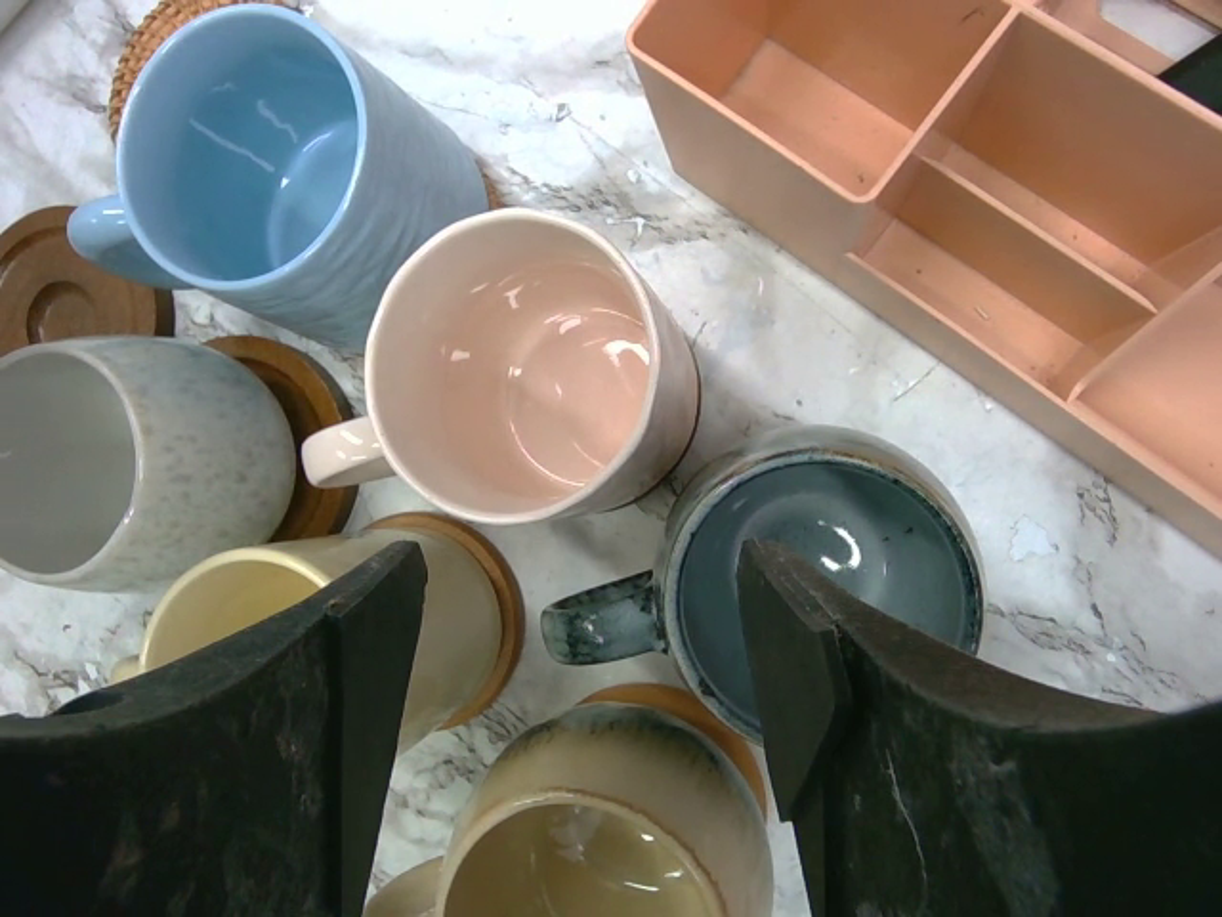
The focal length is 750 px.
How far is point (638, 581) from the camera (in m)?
0.234
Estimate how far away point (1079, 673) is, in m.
0.262
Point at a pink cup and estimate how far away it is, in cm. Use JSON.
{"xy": [526, 363], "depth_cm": 29.2}
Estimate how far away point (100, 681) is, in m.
0.350
